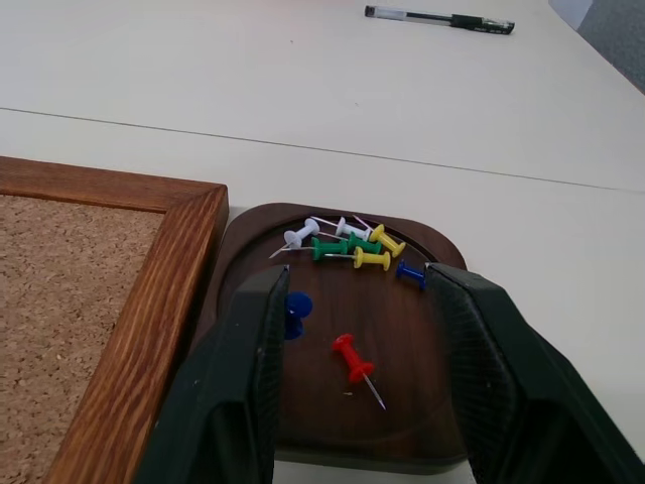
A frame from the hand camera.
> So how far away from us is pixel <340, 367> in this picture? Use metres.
0.122 m
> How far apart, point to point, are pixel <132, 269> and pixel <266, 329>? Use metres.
0.081 m
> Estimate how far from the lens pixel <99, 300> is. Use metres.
0.122 m
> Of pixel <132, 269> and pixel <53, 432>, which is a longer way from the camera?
pixel <132, 269>
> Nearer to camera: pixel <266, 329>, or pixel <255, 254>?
pixel <266, 329>
